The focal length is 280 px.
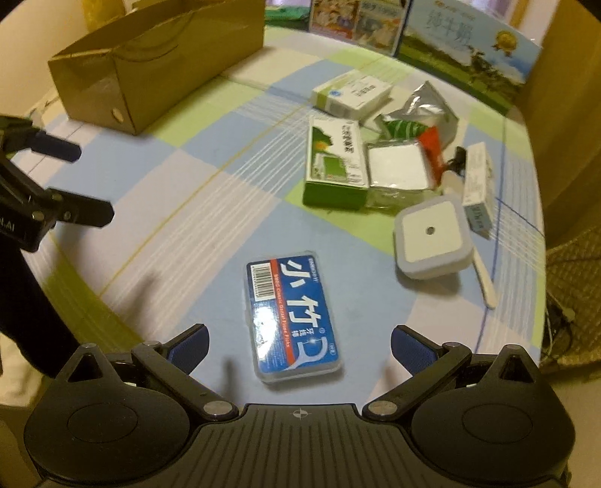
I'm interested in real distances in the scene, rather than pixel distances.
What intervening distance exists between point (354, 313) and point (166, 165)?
0.795 ft

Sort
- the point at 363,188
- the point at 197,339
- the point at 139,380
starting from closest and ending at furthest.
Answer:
the point at 139,380
the point at 197,339
the point at 363,188

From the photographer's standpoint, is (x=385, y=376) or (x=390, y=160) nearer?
(x=385, y=376)

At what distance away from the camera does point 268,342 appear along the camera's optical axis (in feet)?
0.531

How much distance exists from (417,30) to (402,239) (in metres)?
0.509

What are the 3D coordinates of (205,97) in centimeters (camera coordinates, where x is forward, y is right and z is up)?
(34.2, -13.7, 23.5)

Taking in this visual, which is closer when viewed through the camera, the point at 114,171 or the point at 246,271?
the point at 246,271

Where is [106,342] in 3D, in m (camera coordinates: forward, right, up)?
(0.180, -0.156, -0.066)

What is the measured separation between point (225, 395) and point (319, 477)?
0.513 ft

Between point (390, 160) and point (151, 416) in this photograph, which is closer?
point (151, 416)

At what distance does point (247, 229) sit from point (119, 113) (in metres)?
0.243

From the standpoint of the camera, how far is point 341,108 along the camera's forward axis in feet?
1.052

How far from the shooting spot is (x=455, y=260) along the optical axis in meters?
0.182

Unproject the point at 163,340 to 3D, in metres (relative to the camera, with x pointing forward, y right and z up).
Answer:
(0.186, -0.102, -0.060)

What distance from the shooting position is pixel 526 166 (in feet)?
1.146

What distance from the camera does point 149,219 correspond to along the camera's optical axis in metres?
0.234

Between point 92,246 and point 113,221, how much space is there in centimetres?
3.2

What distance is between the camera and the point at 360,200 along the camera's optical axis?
244 mm

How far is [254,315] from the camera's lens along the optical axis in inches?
6.68

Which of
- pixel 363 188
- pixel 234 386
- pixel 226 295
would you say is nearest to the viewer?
pixel 234 386

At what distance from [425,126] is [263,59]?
32.8cm

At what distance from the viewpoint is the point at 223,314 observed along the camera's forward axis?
0.658 feet

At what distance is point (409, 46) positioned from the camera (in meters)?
0.432
